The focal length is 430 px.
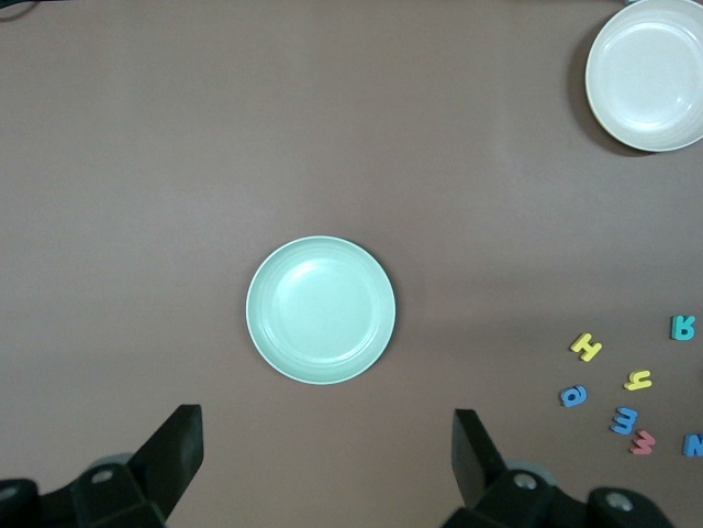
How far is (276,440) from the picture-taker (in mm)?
604

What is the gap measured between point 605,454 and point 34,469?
2.688ft

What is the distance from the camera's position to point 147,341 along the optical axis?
0.596 meters

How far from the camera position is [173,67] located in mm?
579

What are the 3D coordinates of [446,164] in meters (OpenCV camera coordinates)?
(0.126, -0.144, 0.586)

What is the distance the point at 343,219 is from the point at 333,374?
0.212 m

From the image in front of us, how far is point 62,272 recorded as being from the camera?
59.0 cm

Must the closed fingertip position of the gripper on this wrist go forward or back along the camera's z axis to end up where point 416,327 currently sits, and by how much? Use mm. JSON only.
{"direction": "forward", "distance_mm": 433}

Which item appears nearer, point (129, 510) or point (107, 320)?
point (129, 510)

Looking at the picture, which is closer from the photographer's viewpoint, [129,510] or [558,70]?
[129,510]

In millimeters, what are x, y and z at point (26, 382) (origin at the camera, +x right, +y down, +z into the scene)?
(-464, 160, 597)

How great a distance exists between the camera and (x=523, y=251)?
1.946 feet

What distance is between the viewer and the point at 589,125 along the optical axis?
1.924 ft

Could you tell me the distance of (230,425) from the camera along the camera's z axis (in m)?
0.603

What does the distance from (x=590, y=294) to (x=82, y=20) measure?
0.796 metres

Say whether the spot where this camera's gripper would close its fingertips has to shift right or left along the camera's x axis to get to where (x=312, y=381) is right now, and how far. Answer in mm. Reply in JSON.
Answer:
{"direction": "left", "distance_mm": 47}

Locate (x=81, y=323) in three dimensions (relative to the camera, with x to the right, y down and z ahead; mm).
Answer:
(-384, 78, 594)

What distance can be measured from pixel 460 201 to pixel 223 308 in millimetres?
362

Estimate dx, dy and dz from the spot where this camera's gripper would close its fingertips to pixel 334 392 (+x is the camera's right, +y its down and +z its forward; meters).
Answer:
(-0.019, 0.112, 0.437)

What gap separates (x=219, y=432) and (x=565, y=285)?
0.532 metres

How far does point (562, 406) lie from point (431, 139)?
422mm

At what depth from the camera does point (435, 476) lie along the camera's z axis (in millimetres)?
608

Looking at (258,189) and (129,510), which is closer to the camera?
(129,510)

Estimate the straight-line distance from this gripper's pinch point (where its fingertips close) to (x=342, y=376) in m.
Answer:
0.419

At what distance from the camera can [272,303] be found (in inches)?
23.11
